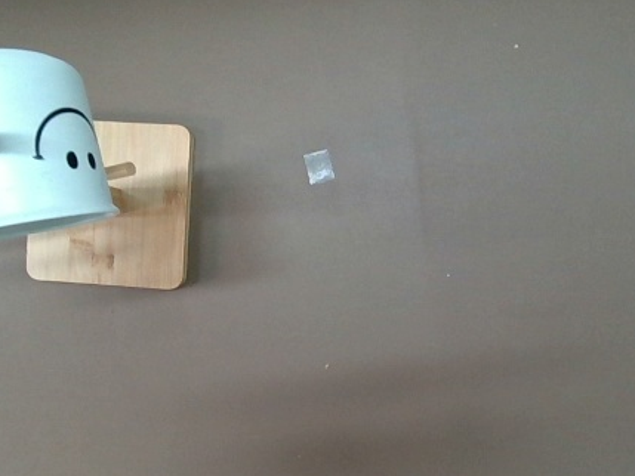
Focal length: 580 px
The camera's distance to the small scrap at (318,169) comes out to 56.1 cm.
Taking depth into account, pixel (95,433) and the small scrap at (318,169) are 35.1 cm apart.
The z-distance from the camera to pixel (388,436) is 54.6 cm.
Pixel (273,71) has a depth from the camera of 56.7 cm.
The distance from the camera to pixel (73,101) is 32.0 cm.
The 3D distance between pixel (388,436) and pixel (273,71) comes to 37.2 cm.
